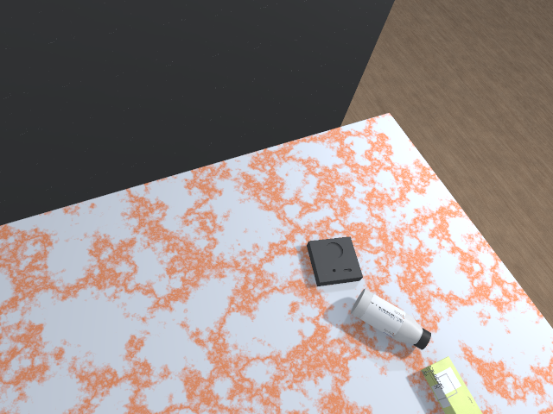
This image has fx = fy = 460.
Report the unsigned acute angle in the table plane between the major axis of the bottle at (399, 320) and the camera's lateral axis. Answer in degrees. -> Around 29 deg
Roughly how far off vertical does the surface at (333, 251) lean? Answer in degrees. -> Around 89 deg
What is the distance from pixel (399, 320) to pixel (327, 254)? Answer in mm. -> Around 153 mm
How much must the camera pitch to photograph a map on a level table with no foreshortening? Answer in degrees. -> Around 33 deg
